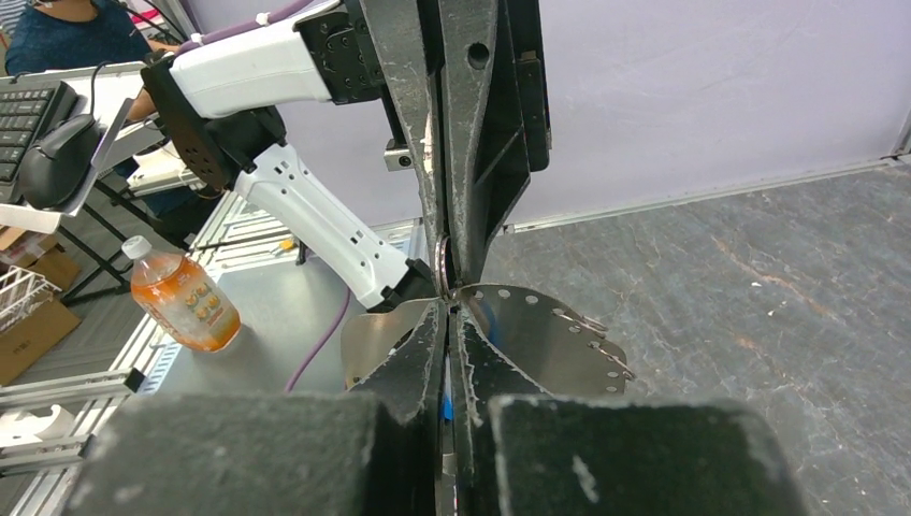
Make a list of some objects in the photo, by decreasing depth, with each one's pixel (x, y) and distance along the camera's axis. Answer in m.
1. cardboard box: [55, 266], 2.439 m
2. cardboard box: [28, 340], 2.117 m
3. orange drink bottle: [173, 289], 0.631 m
4. black computer mouse: [55, 168], 0.434 m

